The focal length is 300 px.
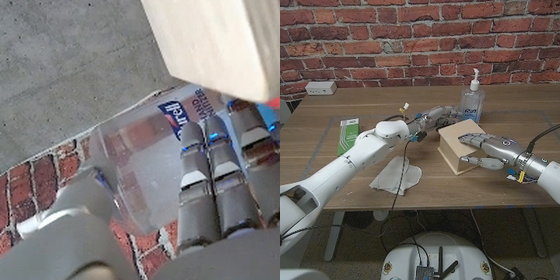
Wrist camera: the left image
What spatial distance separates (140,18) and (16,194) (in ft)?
1.805

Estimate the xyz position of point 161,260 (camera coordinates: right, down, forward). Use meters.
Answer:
(0.046, 0.222, 0.600)

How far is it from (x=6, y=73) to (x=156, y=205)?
722mm

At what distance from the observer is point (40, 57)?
2.749ft

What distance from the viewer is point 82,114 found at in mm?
945

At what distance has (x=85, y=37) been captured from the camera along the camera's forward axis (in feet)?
2.732

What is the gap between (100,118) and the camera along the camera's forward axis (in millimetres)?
963

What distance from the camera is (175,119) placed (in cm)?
24.0

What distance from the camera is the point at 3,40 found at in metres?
0.801

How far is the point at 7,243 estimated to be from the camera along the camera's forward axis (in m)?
0.799

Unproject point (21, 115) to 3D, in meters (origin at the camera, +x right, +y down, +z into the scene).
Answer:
(-0.312, -0.059, 0.909)

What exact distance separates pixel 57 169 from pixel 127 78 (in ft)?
1.013

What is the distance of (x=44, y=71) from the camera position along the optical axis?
0.858m

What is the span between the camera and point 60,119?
3.086 feet

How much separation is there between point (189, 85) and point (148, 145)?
63mm

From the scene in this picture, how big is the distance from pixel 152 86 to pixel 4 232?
532mm

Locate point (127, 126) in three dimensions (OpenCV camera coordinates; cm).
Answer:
(-0.8, -1.0, 25.3)

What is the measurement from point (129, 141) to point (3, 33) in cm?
66.5
